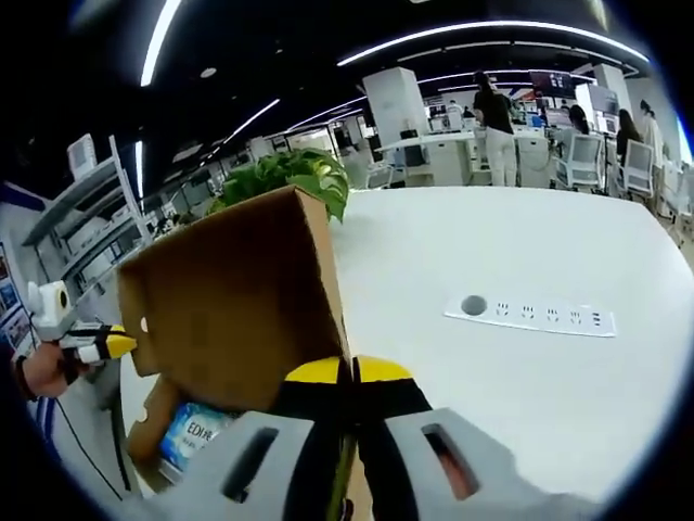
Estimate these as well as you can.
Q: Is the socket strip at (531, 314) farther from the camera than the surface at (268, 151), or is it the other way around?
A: That would be the surface at (268, 151).
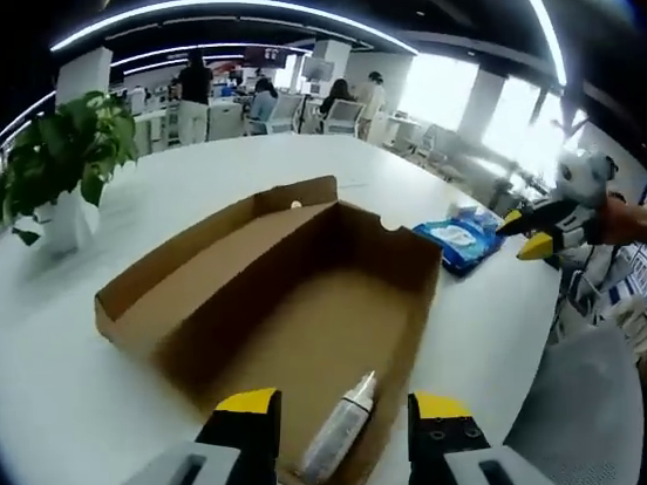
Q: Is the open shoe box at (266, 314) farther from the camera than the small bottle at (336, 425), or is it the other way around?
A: That would be the open shoe box.
